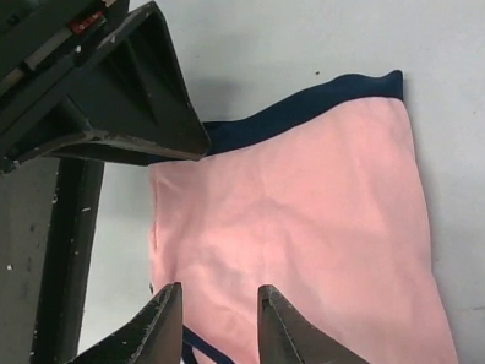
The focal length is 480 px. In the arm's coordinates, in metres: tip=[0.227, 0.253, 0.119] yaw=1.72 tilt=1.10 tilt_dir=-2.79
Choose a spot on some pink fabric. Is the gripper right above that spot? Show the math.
Pink fabric: at (312, 211)
Going straight down, the gripper lands at: (297, 307)
Error right in the image ≈ 0.011 m
Error up in the image ≈ 0.050 m
Image right, in the arm's axes = (cos(yaw), sin(yaw)) = (cos(1.72), sin(1.72)) = (-0.149, 0.989)
Image up, in the arm's axes = (-sin(yaw), cos(yaw)) = (-0.989, -0.149)
Move = error right * image right + error up * image up = 0.011 * (-0.149, 0.989) + 0.050 * (-0.989, -0.149) = (-0.051, 0.003) m
Goal = tip + move = (0.227, 0.253) + (-0.051, 0.003) = (0.176, 0.256) m
Distance to move = sqrt((-0.051)^2 + 0.003^2) = 0.051 m
Lined up (within 0.02 m)? 0.051 >= 0.02, so no
